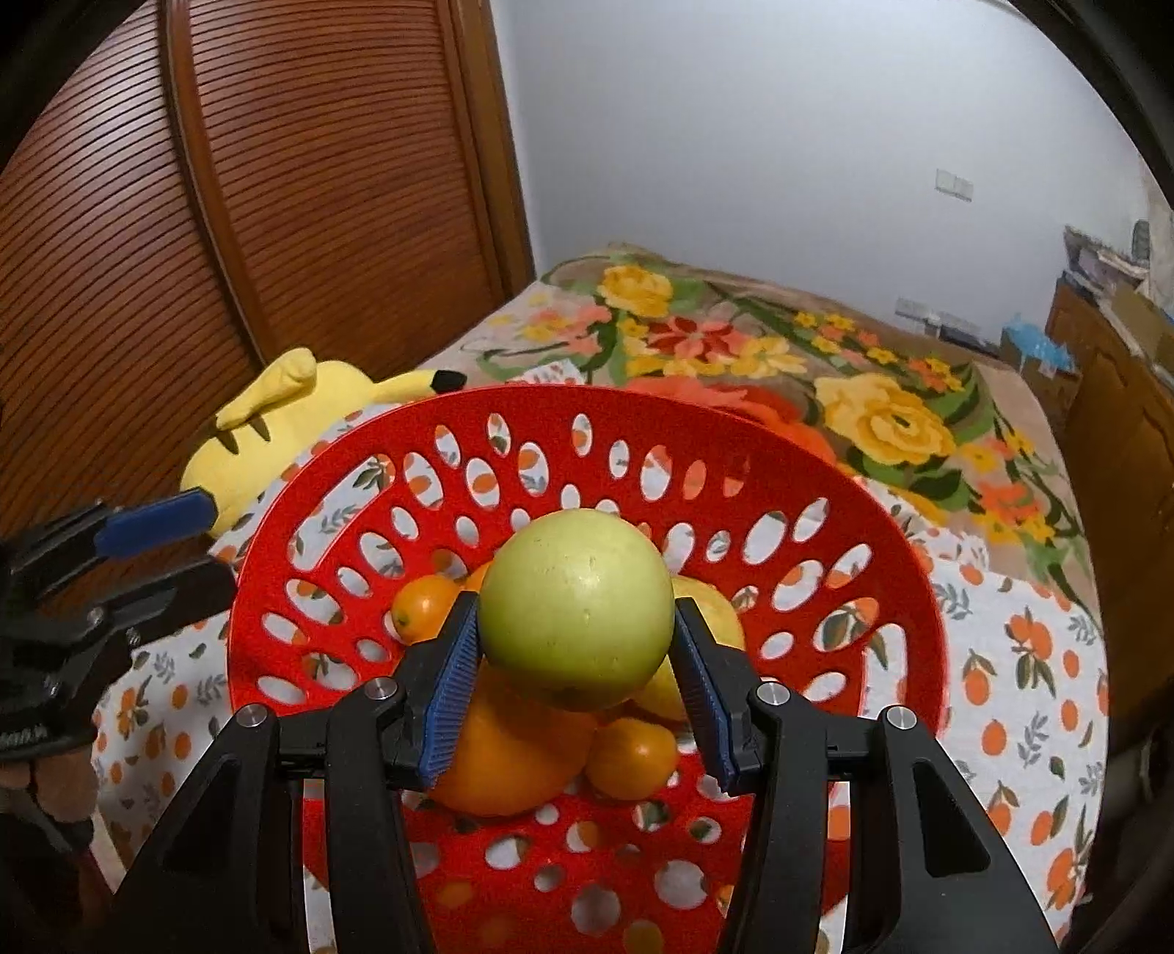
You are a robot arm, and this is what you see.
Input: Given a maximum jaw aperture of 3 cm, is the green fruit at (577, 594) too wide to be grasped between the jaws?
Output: Yes
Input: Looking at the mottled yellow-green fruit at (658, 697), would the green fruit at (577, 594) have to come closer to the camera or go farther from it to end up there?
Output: farther
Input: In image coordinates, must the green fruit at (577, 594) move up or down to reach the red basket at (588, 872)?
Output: down
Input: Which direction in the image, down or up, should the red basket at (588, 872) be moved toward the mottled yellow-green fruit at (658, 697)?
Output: up
